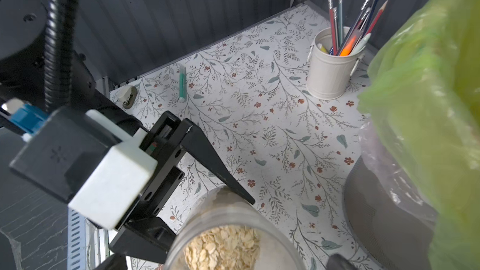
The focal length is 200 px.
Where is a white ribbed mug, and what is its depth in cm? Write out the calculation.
Pixel: (331, 69)
Opposite edges: (308, 55), (350, 77)
Size in pixels = √((350 - 308)² + (77 - 55)²) = 47 px
True size ≈ 9.9 cm
Depth = focal length · true size / size in pixels = 200 · 9.9 / 47 = 42.1 cm
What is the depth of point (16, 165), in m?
0.075
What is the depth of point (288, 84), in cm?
53.6
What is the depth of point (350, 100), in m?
0.479
